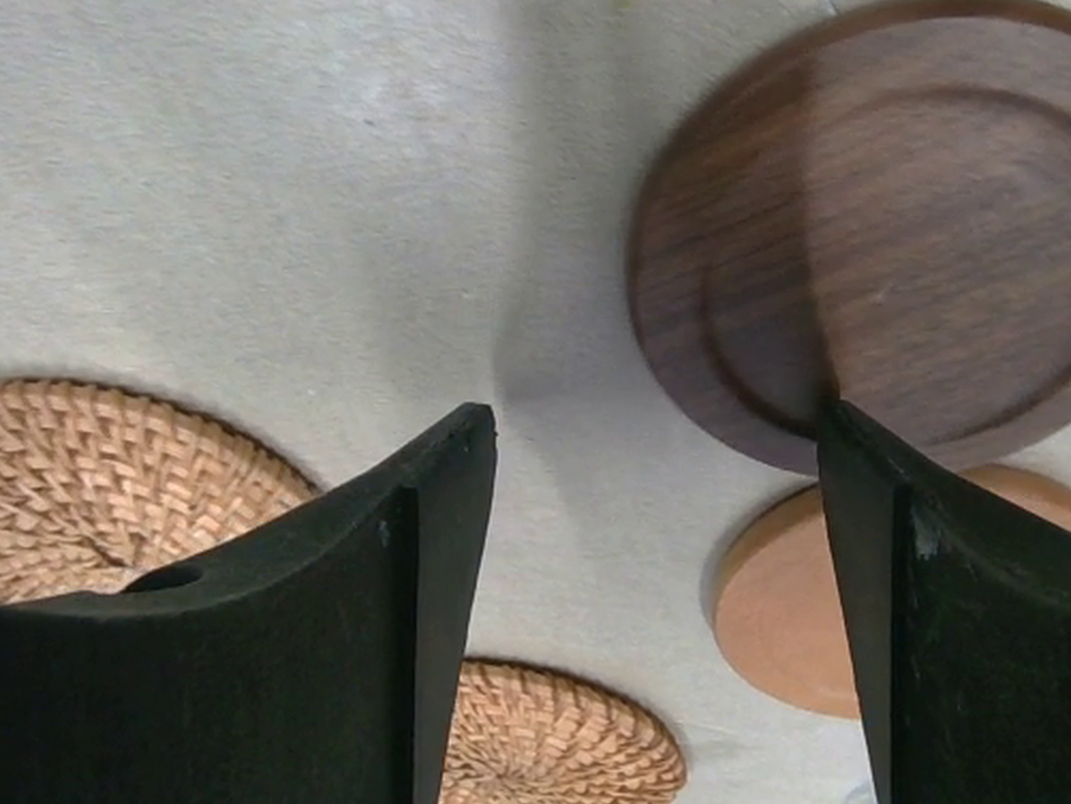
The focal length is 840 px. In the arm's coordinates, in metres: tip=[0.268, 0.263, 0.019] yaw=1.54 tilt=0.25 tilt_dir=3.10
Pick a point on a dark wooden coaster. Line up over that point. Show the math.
Dark wooden coaster: pixel (930, 214)
Spot straight below the gripper: (655, 387)
Gap right in the image ≈ 0.043 m
Gap up in the image ≈ 0.039 m
Image right, in the arm's axes = (cos(yaw), sin(yaw)) = (cos(1.54), sin(1.54)) = (0.031, 1.000)
Image up, in the arm's axes = (-sin(yaw), cos(yaw)) = (-1.000, 0.031)
Move = gap right × image right + gap up × image up = 0.043 × (0.031, 1.000) + 0.039 × (-1.000, 0.031) = (-0.038, 0.044) m
New position = tip + move = (0.268, 0.263) + (-0.038, 0.044) = (0.230, 0.307) m
Length of the move = √((-0.038)² + 0.044²) = 0.058 m
Lined up already (within 0.02 m)? 0.058 ≥ 0.02, so no
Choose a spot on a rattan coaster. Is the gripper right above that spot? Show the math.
Rattan coaster: pixel (95, 486)
Spot straight below the gripper: (655, 387)
Gap right in the image ≈ -0.114 m
Gap up in the image ≈ -0.024 m
Image right, in the arm's axes = (cos(yaw), sin(yaw)) = (cos(1.54), sin(1.54)) = (0.031, 1.000)
Image up, in the arm's axes = (-sin(yaw), cos(yaw)) = (-1.000, 0.031)
Move = gap right × image right + gap up × image up = -0.114 × (0.031, 1.000) + (-0.024) × (-1.000, 0.031) = (0.020, -0.115) m
New position = tip + move = (0.268, 0.263) + (0.020, -0.115) = (0.288, 0.148) m
Length of the move = √(0.020² + (-0.115)²) = 0.117 m
Lined up (within 0.02 m)? 0.117 ≥ 0.02, so no
